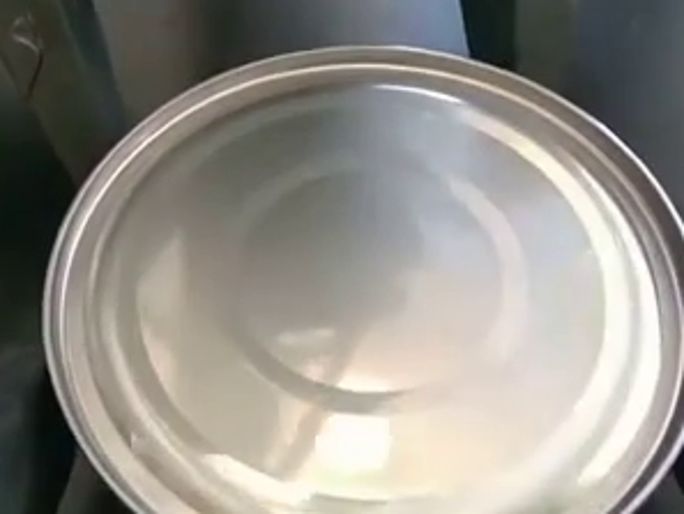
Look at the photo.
Query: Please determine how far apart the surface at column 312, row 482 and the surface at column 67, row 452 are. Report lengths in mm.
Result: Somewhere around 38 millimeters.
Query: How much farther from the viewer is the surface at column 307, row 84 than the surface at column 505, row 353, in mm?
Result: The surface at column 307, row 84 is 20 millimeters farther back.
Query: Compute the depth of the surface at column 385, row 383 in camera coordinates. Report lengths in mm.
Result: I'd estimate 86 millimeters.
Query: What's the camera's distance to the surface at column 84, row 434, in mm?
Result: It's roughly 80 millimeters from the lens.
Query: So how far away from us is the surface at column 242, row 222 in this picture, in mm?
Result: About 98 millimeters from the camera.
Query: I want to know how far the surface at column 312, row 482 is from the camera. Report lengths in mm.
Result: Approximately 79 millimeters.
Query: please estimate depth for the surface at column 67, row 452
Report lengths in mm.
Result: It's roughly 98 millimeters from the lens.
